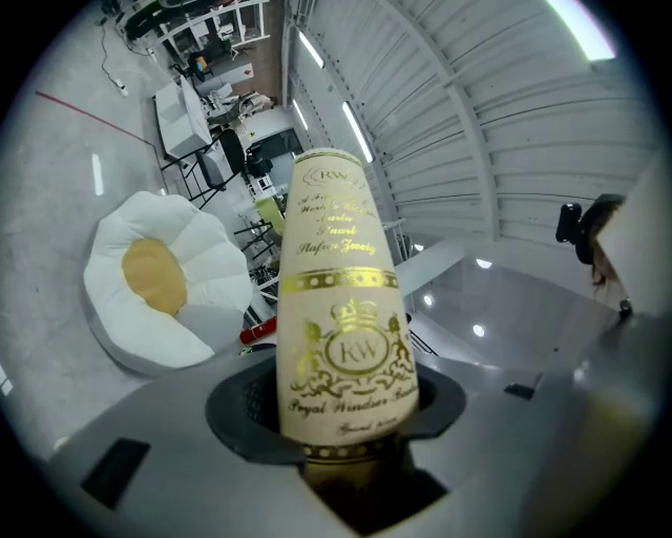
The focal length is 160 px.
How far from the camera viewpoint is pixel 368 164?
321.5cm

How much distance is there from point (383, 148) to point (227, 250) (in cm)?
313.7

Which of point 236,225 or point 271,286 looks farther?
point 236,225

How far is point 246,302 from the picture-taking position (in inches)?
34.09

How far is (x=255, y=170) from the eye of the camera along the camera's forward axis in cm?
482.5

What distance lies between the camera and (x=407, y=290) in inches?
63.39

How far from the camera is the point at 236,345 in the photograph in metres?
1.205

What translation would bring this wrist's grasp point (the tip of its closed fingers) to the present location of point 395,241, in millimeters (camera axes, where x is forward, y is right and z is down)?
(1652, 685, -380)

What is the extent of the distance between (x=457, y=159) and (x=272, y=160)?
584.6cm

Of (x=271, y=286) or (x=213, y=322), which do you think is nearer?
(x=213, y=322)

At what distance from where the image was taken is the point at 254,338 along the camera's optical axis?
132.6cm

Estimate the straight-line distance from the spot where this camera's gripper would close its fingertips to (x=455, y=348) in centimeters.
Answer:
669.9

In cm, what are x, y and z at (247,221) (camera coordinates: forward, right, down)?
(328.9, -203.1, -110.6)

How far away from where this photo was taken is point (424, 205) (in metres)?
2.375

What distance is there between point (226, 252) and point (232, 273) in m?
0.144

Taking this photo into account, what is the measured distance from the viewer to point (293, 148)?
5.024 m

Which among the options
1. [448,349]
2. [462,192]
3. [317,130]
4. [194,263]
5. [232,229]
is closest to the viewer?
[194,263]

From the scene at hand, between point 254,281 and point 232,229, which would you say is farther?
point 232,229

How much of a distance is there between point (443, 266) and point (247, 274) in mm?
2005

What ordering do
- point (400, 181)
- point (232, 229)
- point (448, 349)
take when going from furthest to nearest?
point (448, 349), point (400, 181), point (232, 229)

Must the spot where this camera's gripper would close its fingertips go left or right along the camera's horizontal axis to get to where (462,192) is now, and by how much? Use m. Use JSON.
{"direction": "right", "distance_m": 1.646}

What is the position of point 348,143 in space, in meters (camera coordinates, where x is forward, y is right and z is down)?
(3.424, 0.316, -3.221)

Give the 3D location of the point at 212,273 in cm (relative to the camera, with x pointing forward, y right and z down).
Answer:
(80.5, -73.1, 2.7)

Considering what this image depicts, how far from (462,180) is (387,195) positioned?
63.01 inches

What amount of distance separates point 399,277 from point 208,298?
5.300ft

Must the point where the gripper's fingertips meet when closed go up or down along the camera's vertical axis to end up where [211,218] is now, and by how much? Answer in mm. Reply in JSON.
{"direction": "up", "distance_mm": 377}

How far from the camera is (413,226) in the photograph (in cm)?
292.7
